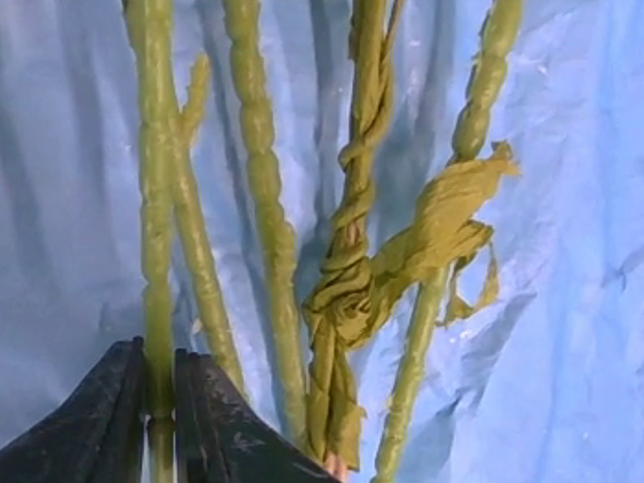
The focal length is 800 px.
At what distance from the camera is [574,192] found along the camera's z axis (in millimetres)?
183

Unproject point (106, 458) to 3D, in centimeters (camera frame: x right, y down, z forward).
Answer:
(-2.5, 2.5, 8.8)

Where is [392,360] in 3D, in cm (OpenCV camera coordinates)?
(1.3, 2.4, 16.4)

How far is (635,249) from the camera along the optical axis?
7.72 inches

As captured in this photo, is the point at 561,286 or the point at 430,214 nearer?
the point at 430,214

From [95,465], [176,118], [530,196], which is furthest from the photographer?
[530,196]

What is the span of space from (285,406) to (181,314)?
0.091 feet

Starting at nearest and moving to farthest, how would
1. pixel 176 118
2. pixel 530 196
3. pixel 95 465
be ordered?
pixel 95 465 → pixel 176 118 → pixel 530 196

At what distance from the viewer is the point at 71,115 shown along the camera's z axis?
0.451 feet

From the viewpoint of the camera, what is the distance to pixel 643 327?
20.3 cm

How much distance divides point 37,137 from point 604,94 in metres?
0.12

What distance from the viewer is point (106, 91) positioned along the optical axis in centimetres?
13.9

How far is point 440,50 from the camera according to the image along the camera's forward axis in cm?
15.5

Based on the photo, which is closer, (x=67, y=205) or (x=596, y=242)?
(x=67, y=205)

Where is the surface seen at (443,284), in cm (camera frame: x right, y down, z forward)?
(2.2, 0.8, 15.8)

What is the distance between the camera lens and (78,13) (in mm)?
135

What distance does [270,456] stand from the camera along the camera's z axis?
0.09 meters

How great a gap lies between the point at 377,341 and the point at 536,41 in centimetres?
6.9

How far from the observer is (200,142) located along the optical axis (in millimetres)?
142

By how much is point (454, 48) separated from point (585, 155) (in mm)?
44

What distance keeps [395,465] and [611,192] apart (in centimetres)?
7.7

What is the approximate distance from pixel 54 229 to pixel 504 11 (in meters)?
0.09

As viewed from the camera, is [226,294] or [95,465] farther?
[226,294]
